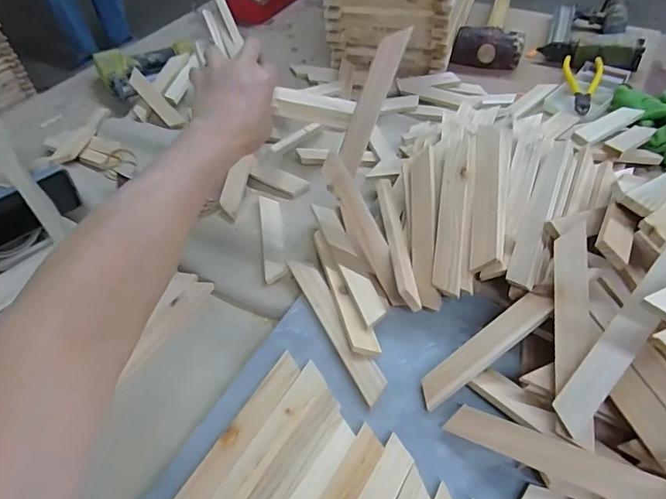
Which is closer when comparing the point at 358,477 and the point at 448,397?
the point at 358,477

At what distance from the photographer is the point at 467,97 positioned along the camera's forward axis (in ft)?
2.336

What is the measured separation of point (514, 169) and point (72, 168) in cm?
60.2

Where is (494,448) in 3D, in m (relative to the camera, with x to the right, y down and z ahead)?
(0.133, 0.164, 0.367)

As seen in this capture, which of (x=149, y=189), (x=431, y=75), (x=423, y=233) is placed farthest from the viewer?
(x=431, y=75)

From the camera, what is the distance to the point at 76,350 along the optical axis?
0.764ft

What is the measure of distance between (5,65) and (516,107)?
1.469 metres

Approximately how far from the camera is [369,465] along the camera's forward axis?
364 mm

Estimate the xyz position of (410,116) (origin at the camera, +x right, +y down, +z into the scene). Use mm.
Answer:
(123, -210, 707)

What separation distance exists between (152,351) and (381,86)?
1.157 ft

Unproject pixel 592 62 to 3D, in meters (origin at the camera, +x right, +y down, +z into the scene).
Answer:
(0.418, -0.301, 0.719)

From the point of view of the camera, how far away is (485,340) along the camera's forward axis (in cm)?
40.0

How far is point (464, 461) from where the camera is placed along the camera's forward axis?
37.1 cm

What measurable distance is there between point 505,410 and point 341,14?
62.9 centimetres

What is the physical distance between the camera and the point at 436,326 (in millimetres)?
457

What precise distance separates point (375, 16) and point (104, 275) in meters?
0.623

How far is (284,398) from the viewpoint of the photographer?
40.6 centimetres

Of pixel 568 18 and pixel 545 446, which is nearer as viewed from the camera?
pixel 545 446

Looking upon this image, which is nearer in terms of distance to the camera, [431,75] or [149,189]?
[149,189]

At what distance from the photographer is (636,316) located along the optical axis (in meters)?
0.340

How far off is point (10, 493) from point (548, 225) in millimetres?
422

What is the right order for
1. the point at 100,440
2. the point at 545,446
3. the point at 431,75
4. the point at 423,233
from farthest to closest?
1. the point at 431,75
2. the point at 423,233
3. the point at 100,440
4. the point at 545,446

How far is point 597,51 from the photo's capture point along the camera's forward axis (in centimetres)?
70.7
